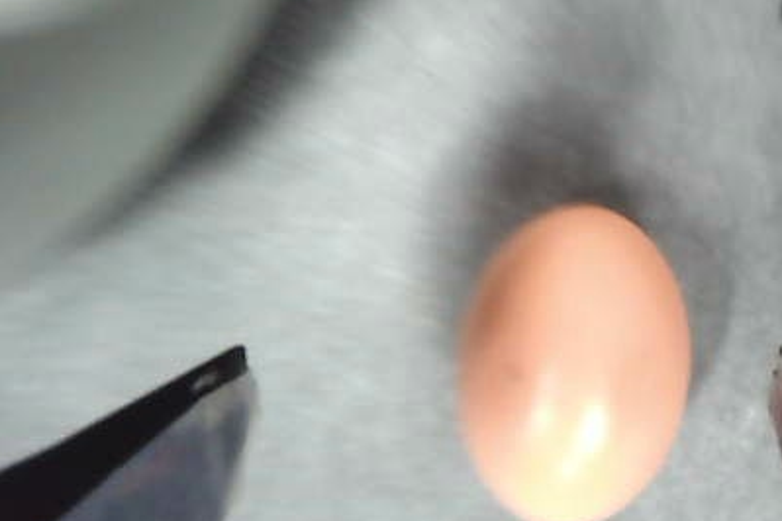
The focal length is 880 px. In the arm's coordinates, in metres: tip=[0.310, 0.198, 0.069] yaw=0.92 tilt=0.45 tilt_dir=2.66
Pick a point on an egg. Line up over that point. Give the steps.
Egg: at (577, 363)
Going straight down, the gripper lands at: (524, 353)
Offset right in the picture: about 0.009 m
Offset up in the picture: about -0.001 m
Picture right, in the arm's axes = (cos(yaw), sin(yaw)) = (cos(0.92), sin(0.92)) = (0.606, 0.796)
Picture up, in the arm's axes = (-sin(yaw), cos(yaw)) = (-0.796, 0.606)
Move = offset right * picture right + offset up * picture up = 0.009 * (0.606, 0.796) + (-0.001) * (-0.796, 0.606) = (0.006, 0.007) m
New position = tip + move = (0.310, 0.198) + (0.006, 0.007) = (0.316, 0.205) m
Length of the move = sqrt(0.006^2 + 0.007^2) = 0.009 m
Lined up before the move (within 0.02 m)? 0.009 < 0.02, so yes
